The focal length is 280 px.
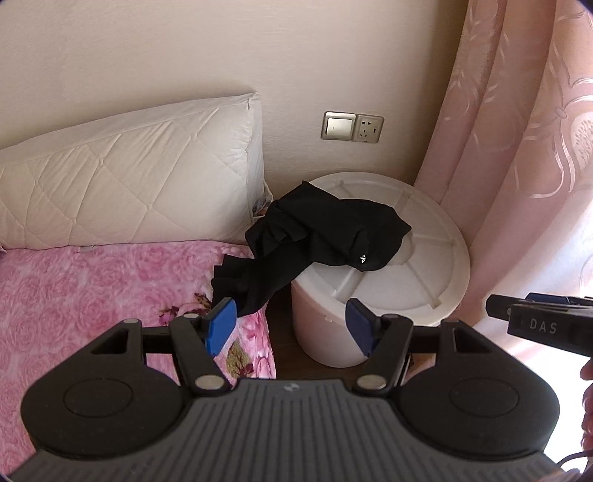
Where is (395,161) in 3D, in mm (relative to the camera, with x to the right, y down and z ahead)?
(328, -237, 825)

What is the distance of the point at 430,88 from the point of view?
63.4 cm

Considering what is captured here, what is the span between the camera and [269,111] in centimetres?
65.0

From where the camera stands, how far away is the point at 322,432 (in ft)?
0.146

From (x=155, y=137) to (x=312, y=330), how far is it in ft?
2.152

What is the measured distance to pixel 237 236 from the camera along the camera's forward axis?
0.659m

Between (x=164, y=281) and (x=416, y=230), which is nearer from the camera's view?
(x=164, y=281)

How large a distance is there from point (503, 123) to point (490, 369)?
622 millimetres

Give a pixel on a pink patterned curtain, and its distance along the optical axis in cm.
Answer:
(519, 130), 40.6 cm

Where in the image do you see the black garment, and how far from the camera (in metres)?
[311, 237], 0.560 metres

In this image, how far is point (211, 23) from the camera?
45.3 cm

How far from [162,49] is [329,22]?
385 millimetres

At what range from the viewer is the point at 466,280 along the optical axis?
573mm

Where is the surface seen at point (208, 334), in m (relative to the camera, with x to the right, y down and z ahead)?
(-0.032, 0.037, 0.095)

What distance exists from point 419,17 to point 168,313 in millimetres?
888

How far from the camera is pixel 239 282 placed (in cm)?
52.7

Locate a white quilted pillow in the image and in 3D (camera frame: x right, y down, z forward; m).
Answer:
(122,178), at (-0.366, -0.122, 0.504)

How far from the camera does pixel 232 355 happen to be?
1.441ft

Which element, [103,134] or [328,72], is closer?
[103,134]

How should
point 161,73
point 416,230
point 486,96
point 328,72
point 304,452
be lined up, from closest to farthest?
point 304,452 → point 486,96 → point 161,73 → point 328,72 → point 416,230
